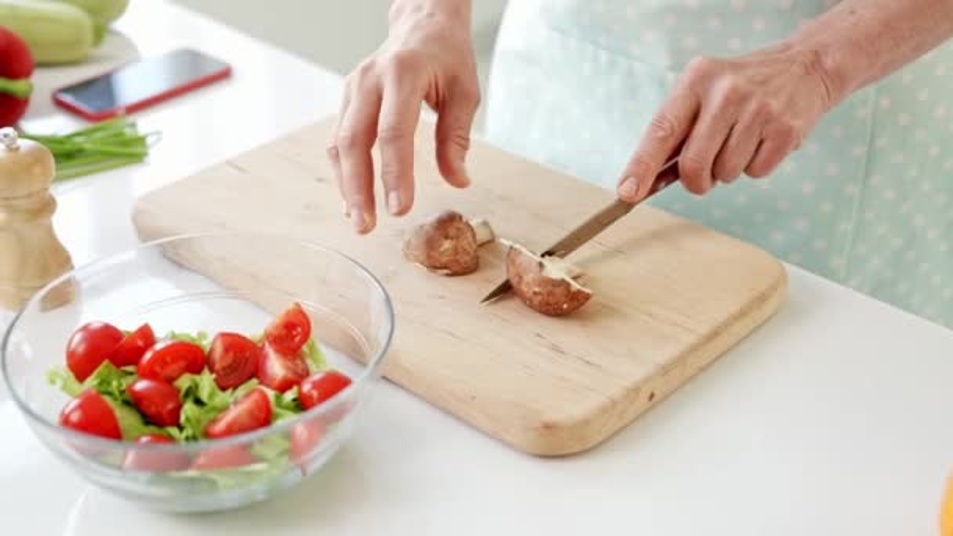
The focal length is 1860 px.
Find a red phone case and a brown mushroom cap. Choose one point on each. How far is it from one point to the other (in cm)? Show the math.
Red phone case: at (140, 102), depth ≈ 141.4 cm
Brown mushroom cap: at (544, 282), depth ≈ 112.4 cm
Gap across the image ≈ 32.5 cm
Depth gap = 141.4 − 112.4 = 29.0 cm
Total distance = √(gap across the image² + depth gap²) = √(32.5² + 29.0²) = 43.6 cm
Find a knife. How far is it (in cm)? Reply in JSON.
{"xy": [593, 226], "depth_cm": 118.4}
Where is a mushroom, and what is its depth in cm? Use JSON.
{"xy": [449, 243], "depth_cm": 116.4}
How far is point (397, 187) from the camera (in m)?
1.161
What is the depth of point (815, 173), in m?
1.339
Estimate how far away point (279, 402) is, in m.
1.014
